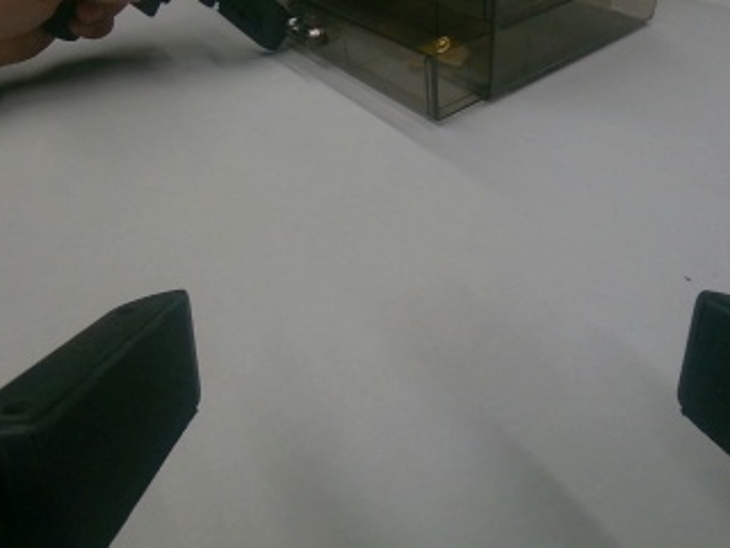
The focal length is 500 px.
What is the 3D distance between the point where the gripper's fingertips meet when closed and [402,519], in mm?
53

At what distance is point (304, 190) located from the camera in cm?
21.4

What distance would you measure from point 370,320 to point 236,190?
0.097 meters

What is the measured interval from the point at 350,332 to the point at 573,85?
0.611 feet

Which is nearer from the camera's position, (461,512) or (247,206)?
(461,512)

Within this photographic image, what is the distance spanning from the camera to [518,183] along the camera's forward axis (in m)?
0.201

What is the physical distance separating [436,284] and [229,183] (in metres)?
0.110

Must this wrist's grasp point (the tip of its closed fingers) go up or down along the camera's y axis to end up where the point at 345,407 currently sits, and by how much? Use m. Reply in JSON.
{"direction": "down", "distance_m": 0.031}

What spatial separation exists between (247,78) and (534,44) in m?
0.164

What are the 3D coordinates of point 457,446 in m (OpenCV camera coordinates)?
(0.024, 0.045, 0.130)

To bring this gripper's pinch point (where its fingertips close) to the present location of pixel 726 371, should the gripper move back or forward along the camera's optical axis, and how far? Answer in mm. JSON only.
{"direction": "back", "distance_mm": 35}

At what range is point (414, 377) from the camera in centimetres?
14.5

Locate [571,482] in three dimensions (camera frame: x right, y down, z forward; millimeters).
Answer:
(51, 51, 120)

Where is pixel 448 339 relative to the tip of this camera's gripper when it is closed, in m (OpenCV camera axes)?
(0.013, 0.014, 0.041)

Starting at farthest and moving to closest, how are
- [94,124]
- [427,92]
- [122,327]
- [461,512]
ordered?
[94,124]
[427,92]
[461,512]
[122,327]

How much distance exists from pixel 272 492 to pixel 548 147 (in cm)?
17.8

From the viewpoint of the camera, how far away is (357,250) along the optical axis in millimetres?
185

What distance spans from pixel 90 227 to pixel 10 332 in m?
0.055

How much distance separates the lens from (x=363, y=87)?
0.273m

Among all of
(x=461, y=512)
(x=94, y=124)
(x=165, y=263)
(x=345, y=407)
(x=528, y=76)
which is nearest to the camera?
(x=461, y=512)

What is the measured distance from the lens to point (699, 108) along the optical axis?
0.739 feet

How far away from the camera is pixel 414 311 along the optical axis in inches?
6.39

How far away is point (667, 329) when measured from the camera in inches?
5.75

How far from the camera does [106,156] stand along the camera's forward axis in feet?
0.826

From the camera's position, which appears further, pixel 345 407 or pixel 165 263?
pixel 165 263

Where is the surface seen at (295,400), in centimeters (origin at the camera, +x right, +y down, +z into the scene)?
(-2.0, 3.7, 14.5)

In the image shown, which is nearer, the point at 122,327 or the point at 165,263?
the point at 122,327
